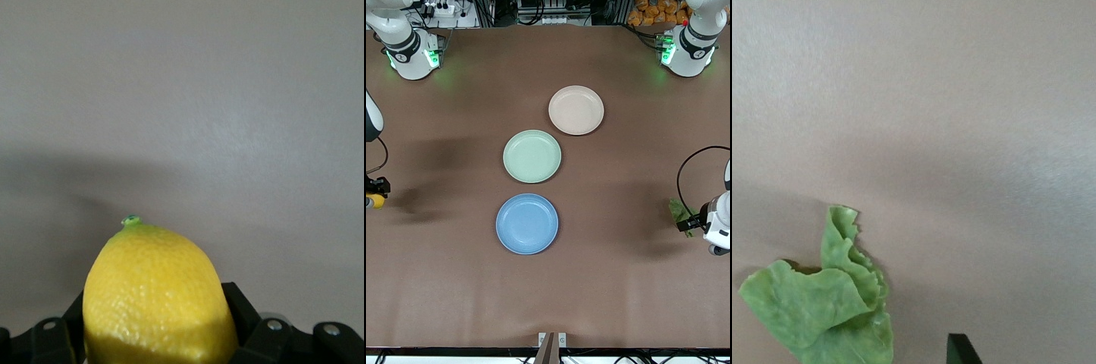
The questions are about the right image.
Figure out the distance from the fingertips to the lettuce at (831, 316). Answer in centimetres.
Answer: 6.7 centimetres
